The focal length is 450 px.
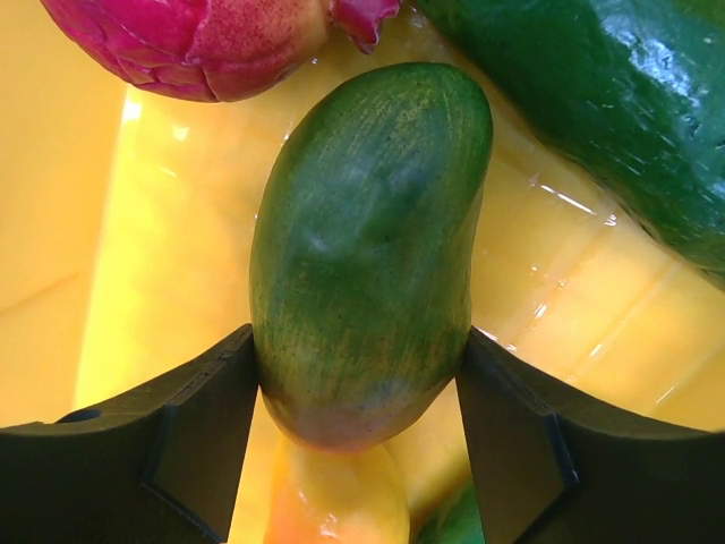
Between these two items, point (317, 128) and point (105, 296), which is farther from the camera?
point (105, 296)

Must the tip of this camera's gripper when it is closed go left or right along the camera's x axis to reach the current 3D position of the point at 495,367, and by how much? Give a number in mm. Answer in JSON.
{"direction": "right", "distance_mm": 33}

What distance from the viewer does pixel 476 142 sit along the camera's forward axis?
98 millimetres

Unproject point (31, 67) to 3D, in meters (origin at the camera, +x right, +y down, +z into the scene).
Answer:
(-0.086, -0.054, 0.114)

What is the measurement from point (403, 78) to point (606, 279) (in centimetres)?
9.7

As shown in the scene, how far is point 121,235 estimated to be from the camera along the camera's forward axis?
0.17 metres

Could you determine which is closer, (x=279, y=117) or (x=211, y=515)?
(x=211, y=515)

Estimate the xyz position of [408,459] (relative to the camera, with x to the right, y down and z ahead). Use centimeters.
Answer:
(2.0, 8.1, 19.7)

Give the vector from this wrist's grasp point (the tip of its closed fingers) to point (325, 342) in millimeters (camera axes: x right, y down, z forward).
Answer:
(-8, -3, -40)

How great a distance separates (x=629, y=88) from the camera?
8.7cm

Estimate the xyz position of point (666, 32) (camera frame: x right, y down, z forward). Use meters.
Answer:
(0.056, -0.045, 0.081)

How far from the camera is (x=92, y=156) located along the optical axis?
0.496 feet

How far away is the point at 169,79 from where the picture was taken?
0.311 feet

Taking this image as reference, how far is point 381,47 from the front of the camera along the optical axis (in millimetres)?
130

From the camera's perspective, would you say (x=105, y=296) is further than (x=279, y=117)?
Yes

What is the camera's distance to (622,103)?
0.291 feet

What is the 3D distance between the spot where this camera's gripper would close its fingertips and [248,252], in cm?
5.4

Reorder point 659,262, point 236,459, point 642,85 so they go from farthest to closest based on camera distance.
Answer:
point 659,262, point 236,459, point 642,85

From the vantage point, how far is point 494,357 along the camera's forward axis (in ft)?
0.36

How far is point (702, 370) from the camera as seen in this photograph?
0.493ft

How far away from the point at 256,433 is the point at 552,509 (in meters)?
0.16

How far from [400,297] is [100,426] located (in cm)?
6.4

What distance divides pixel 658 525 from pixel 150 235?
17.5 centimetres

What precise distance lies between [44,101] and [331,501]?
0.16 metres

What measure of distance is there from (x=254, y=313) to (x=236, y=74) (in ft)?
0.20

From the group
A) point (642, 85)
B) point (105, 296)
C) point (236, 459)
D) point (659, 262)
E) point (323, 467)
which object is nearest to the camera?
point (642, 85)

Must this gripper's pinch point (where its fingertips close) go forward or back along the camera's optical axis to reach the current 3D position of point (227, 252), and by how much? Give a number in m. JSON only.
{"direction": "forward", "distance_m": 0.021}
